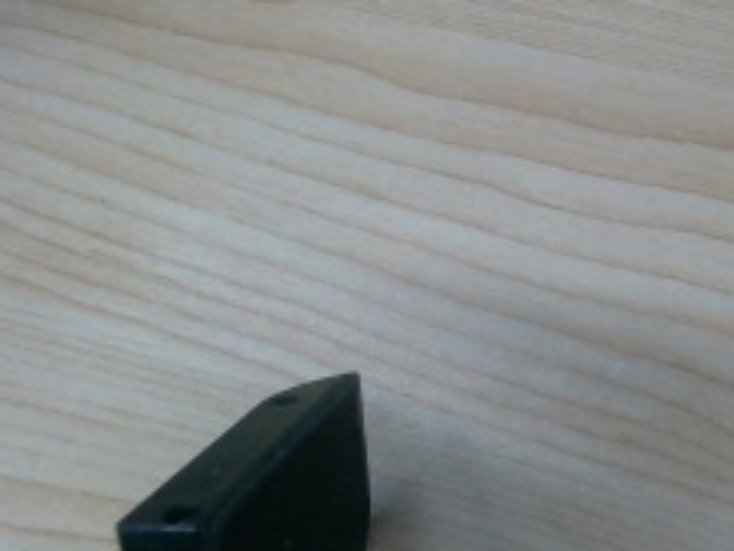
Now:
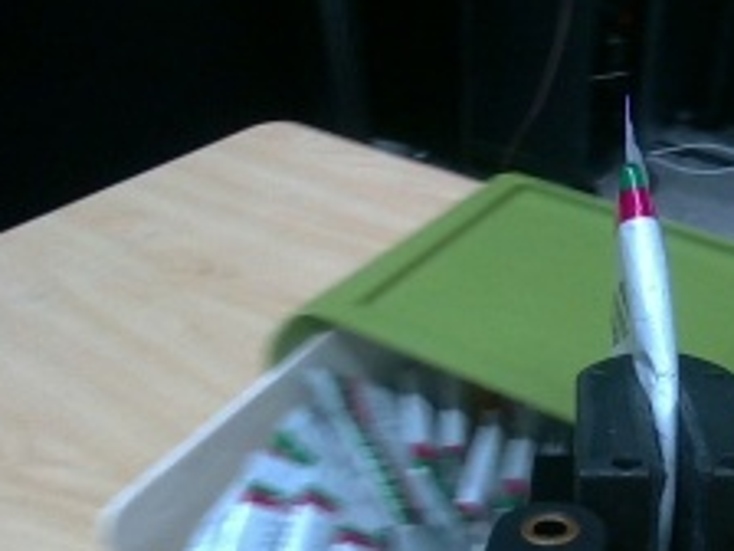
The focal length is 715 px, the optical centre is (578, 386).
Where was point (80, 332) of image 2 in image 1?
out of view
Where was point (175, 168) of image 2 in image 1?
out of view
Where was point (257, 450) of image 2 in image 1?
out of view
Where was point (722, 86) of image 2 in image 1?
out of view
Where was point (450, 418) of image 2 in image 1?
out of view
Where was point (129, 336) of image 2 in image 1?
out of view
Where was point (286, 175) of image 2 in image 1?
out of view
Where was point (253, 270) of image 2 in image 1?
out of view
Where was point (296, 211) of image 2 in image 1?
out of view
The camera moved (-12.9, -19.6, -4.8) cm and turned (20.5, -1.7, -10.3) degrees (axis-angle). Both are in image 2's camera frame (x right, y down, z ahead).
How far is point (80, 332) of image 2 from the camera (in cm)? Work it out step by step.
Same point in image 1: out of view, so can't triangulate
Estimated depth ≈ 40.3 cm
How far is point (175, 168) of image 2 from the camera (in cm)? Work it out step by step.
Same point in image 1: out of view, so can't triangulate
Estimated depth ≈ 56.0 cm
